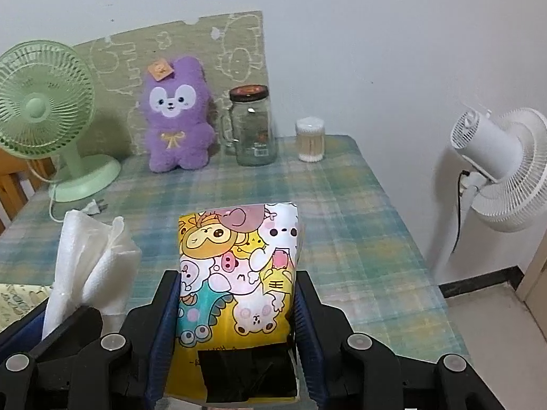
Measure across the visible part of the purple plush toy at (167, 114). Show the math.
Actual span ~ 11.9 cm
Edges: (145, 117), (207, 110)
Span in the image = sqrt((207 - 145)**2 + (117 - 110)**2) = 62 px
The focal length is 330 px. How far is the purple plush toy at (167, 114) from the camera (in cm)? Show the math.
Distance = focal length * actual span / span in the image = 330 * 11.9 / 62 = 63.3 cm
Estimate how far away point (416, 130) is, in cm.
67.3
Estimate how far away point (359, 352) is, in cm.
7.1
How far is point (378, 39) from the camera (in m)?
0.570
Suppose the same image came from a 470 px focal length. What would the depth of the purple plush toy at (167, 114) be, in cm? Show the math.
Distance = focal length * actual span / span in the image = 470 * 11.9 / 62 = 90.2 cm
